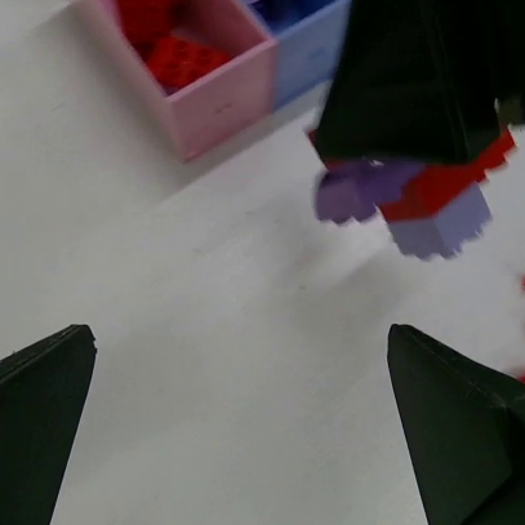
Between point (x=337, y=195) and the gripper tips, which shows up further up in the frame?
point (x=337, y=195)

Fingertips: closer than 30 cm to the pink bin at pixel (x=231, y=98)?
yep

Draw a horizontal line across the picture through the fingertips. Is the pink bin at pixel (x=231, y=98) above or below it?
above

